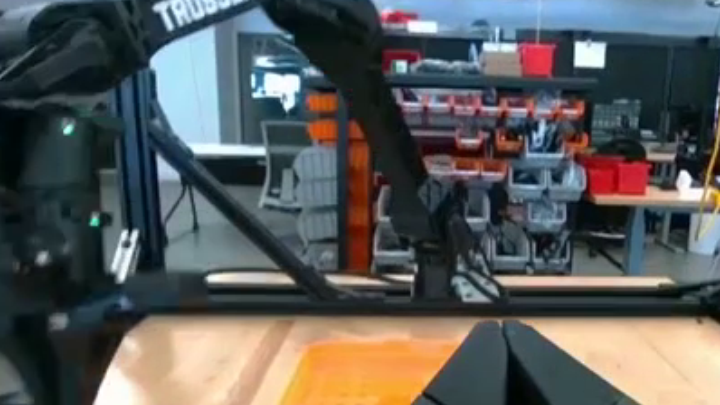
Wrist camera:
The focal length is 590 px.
Question: Which is closer to the camera if you compare the spot at x=610, y=13 and the spot at x=369, y=219?
Answer: the spot at x=369, y=219

Question: Find the distance between the spot at x=610, y=13 and the spot at x=134, y=364. No need to be exact.
Answer: roughly 4.9 meters

Question: Where along the depth axis is the spot at x=134, y=364, counting from the camera? No need to be exact.
Answer: roughly 0.6 meters

Question: Depth reading at the spot at x=512, y=15? No need to be exact.
Answer: roughly 4.8 meters

Question: Is the spot at x=9, y=277 nearer the camera than the spot at x=223, y=154, or is it the reverse?
Answer: the spot at x=9, y=277

Question: The spot at x=389, y=396 — depth? No need to be exact.
Answer: roughly 0.5 meters

